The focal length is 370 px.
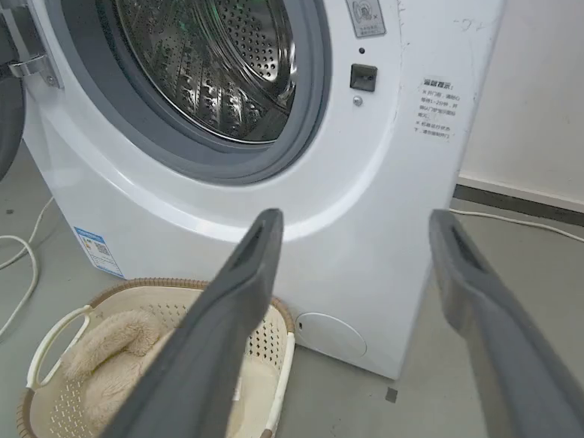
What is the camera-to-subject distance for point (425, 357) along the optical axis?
621 millimetres

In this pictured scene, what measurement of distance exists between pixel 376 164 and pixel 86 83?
375mm

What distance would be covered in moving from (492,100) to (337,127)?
0.56 meters

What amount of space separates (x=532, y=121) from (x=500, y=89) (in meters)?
0.10

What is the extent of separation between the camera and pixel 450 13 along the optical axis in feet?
0.76

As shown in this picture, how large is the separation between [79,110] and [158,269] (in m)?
0.28

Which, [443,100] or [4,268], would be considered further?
[4,268]

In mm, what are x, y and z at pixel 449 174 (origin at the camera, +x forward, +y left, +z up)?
(305, -137, 39)

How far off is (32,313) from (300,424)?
54.4 centimetres

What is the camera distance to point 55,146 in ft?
1.84

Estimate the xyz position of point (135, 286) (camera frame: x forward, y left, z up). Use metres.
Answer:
(0.584, 0.229, -0.099)

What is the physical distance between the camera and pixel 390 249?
15.37 inches

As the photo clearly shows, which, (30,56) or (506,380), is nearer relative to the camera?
(506,380)

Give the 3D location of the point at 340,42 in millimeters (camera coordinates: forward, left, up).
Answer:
(300, -40, 149)

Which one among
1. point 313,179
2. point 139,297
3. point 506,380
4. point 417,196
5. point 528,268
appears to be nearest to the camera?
point 506,380

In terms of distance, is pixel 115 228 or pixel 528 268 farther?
pixel 528 268

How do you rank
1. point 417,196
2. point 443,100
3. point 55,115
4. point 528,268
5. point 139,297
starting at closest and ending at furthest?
point 443,100
point 417,196
point 55,115
point 139,297
point 528,268

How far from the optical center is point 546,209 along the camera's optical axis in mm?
809

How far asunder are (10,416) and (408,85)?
0.73 metres

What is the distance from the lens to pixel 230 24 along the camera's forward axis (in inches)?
25.16

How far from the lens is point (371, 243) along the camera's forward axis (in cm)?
39.8

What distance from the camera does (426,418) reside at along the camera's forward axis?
0.55 metres

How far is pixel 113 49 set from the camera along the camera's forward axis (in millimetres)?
502
